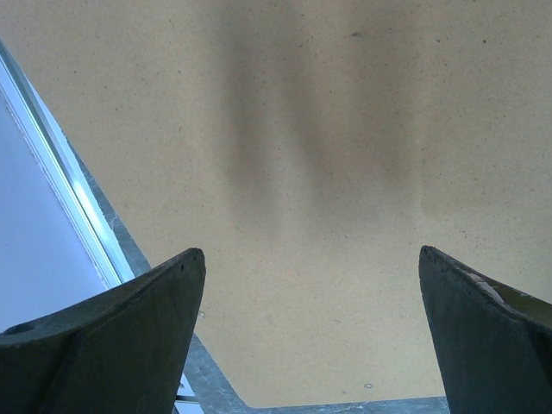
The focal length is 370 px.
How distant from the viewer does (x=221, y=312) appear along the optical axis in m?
0.23

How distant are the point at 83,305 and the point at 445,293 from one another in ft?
0.33

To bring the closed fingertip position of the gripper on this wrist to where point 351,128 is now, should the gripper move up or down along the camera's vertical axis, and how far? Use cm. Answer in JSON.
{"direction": "up", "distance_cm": 5.2}

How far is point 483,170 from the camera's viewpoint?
14.4cm

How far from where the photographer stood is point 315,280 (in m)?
0.20

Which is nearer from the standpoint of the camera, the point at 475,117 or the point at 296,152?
the point at 475,117

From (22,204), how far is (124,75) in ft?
0.49

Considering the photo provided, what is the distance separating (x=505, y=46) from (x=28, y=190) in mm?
295

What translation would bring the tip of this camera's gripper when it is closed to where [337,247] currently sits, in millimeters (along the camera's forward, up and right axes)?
(36, -1, 17)

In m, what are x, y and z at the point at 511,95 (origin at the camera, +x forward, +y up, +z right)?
(0.130, 0.042, 0.088)

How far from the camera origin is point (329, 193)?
6.77 inches

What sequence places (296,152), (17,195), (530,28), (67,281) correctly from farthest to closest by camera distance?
1. (67,281)
2. (17,195)
3. (296,152)
4. (530,28)

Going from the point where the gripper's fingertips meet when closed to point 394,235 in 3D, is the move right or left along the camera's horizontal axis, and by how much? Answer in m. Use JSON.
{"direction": "right", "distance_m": 0.042}

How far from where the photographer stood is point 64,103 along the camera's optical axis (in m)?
0.19

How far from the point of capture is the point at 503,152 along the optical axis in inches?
5.47

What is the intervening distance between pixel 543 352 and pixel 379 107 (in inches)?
4.24

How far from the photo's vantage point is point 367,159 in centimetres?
15.9

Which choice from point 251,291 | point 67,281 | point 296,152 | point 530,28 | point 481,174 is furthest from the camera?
point 67,281

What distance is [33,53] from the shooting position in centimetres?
18.3

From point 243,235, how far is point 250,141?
53 millimetres

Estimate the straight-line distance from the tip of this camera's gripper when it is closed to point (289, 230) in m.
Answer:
0.04

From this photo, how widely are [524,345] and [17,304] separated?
0.959ft

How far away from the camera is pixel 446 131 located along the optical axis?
143mm

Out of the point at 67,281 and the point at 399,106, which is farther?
the point at 67,281

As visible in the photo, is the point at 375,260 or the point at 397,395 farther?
the point at 397,395

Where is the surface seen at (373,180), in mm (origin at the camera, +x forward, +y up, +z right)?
(162, 12, 43)

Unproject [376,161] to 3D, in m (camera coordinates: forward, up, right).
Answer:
(0.158, 0.020, 0.044)
